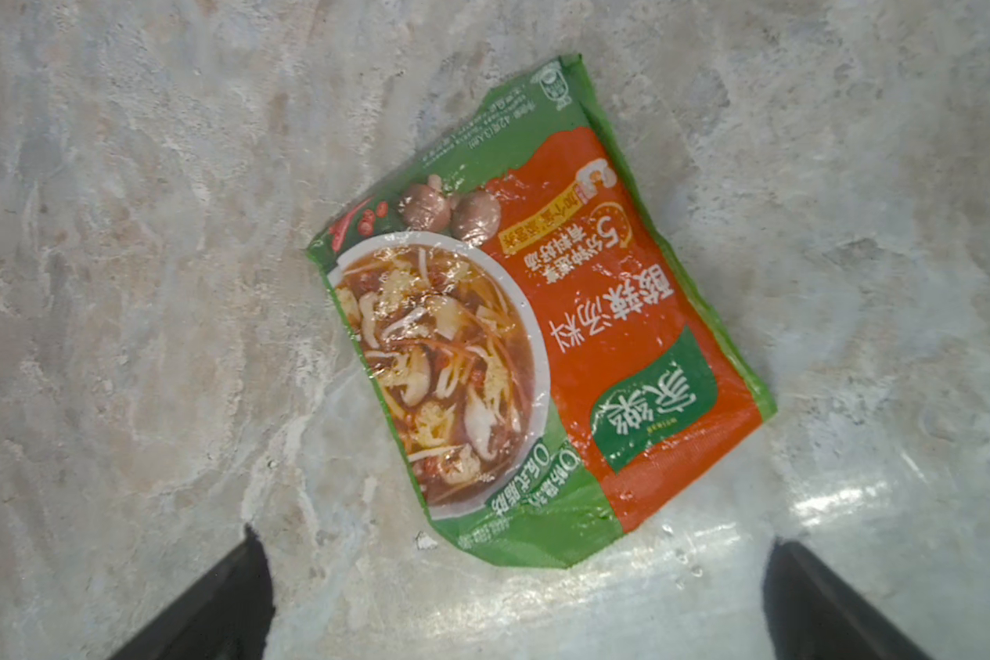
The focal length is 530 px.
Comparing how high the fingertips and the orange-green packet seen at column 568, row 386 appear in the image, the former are lower.
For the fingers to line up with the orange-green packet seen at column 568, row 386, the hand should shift 2 centimetres right.
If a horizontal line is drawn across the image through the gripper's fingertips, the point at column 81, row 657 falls below it.
